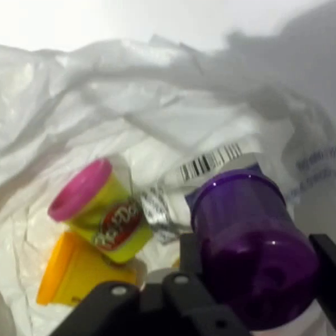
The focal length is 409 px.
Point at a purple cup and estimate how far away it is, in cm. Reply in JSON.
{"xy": [248, 262], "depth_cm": 14.7}
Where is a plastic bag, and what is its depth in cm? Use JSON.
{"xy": [135, 84], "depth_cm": 21.9}
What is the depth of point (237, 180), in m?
0.18
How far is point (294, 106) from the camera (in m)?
0.24
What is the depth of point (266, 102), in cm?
24.9
